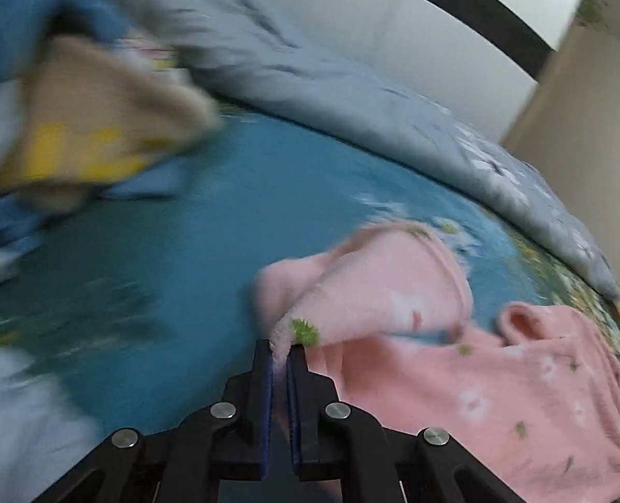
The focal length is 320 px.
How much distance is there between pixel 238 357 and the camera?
0.661 ft

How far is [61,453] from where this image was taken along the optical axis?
0.10 metres

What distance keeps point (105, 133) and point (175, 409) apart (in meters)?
0.22

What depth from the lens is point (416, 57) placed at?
1484 millimetres

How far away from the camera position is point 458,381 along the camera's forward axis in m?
0.23

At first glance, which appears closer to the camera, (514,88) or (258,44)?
(258,44)

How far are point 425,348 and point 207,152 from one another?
0.32 meters

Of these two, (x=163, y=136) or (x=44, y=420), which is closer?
(x=44, y=420)

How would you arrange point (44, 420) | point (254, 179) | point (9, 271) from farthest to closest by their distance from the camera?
1. point (254, 179)
2. point (9, 271)
3. point (44, 420)

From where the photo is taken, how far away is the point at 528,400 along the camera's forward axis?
238mm

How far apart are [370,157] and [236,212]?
33.0cm

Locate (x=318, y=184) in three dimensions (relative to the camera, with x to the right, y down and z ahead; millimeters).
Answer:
(12, -87, 410)

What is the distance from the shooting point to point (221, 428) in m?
0.07

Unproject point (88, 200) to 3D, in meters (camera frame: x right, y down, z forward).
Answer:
(-0.198, -0.049, 0.235)

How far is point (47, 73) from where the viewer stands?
147 mm

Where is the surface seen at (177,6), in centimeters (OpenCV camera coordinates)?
(-20.4, -41.3, 37.9)

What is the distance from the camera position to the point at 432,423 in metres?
0.20

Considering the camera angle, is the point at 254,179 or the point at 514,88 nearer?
the point at 254,179

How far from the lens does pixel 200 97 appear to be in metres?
0.30

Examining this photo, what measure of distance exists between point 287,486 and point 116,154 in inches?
11.49

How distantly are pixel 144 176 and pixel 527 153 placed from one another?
12.047ft

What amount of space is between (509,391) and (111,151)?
43.0 cm

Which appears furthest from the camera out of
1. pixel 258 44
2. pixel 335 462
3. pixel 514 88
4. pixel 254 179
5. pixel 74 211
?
pixel 514 88
